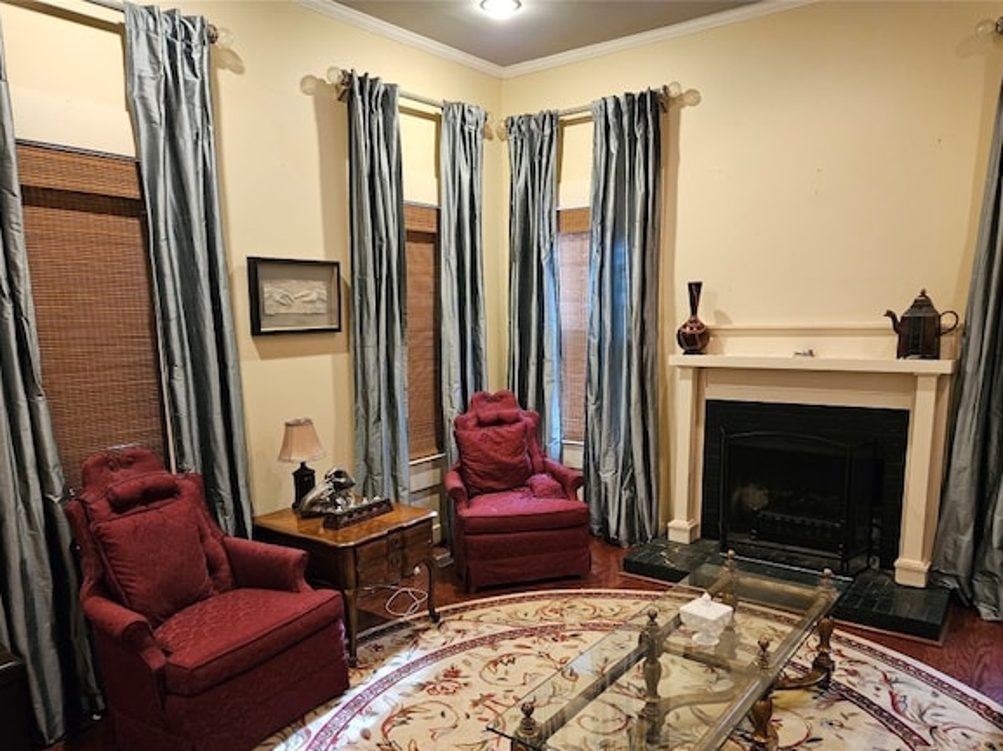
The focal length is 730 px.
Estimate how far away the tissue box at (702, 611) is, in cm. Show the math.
Edges: (678, 613), (733, 613)
True size ≈ 19.2 cm
Size in the image = 733 - 678 = 55 px
Distance from the camera = focal length · true size / size in the image = 730 · 19.2 / 55 = 254.8 cm
